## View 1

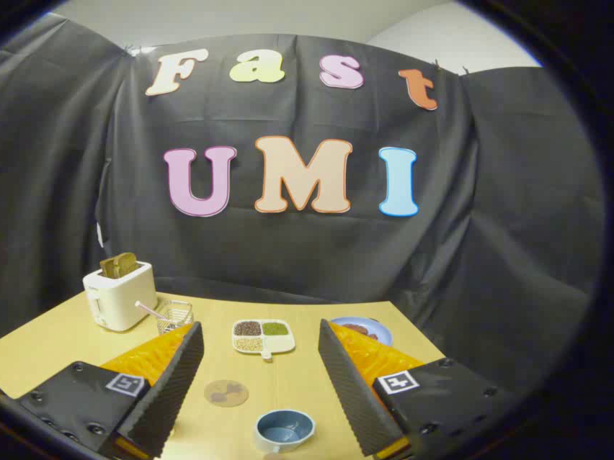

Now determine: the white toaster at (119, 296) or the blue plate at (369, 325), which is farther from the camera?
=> The blue plate.
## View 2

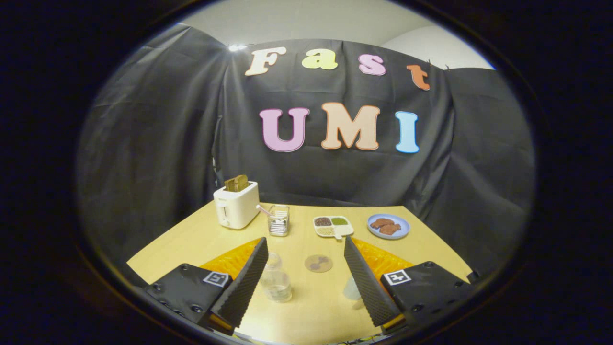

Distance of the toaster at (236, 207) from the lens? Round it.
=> 51 cm.
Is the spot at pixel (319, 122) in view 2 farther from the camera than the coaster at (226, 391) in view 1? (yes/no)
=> Yes.
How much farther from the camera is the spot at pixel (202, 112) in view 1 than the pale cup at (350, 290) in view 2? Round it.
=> 52 cm.
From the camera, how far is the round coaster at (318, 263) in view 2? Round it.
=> 40 cm.
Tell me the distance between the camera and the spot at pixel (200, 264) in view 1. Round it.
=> 84 cm.
